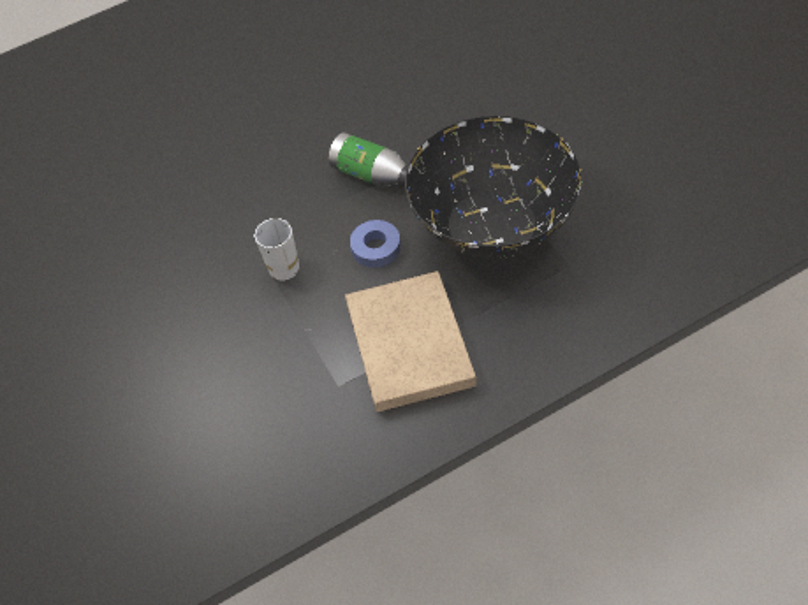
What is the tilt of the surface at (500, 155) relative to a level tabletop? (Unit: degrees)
57°

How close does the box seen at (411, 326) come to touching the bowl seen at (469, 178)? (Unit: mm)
35 mm

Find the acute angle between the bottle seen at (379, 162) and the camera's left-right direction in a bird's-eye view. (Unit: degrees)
31°

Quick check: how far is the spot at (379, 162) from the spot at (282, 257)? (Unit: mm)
207 mm

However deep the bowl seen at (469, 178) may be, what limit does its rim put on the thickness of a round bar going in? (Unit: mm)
226 mm

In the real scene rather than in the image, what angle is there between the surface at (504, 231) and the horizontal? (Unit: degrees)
0°

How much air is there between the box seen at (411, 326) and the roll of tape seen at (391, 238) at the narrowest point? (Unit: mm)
49 mm

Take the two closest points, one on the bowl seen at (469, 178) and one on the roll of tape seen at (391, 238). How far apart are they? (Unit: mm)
46 mm

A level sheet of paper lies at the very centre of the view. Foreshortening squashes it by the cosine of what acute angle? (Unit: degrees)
35°

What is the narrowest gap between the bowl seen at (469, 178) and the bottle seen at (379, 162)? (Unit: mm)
36 mm

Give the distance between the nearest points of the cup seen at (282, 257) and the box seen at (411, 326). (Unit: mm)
92 mm

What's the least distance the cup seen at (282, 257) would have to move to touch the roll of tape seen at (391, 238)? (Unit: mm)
75 mm

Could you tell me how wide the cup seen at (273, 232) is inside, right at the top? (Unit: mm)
48 mm

